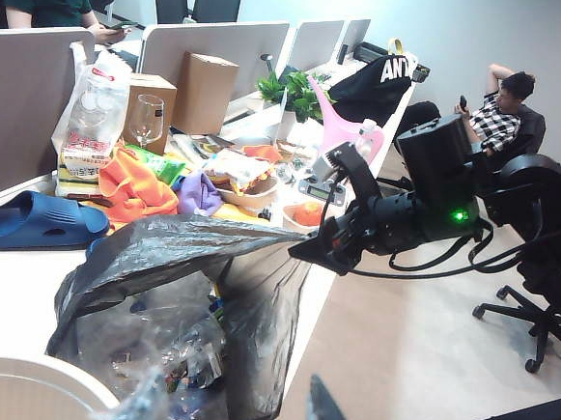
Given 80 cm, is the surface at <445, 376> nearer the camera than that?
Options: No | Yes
No
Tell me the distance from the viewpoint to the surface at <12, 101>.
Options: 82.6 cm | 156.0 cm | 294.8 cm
82.6 cm
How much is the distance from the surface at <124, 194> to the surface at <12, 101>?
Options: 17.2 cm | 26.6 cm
26.6 cm
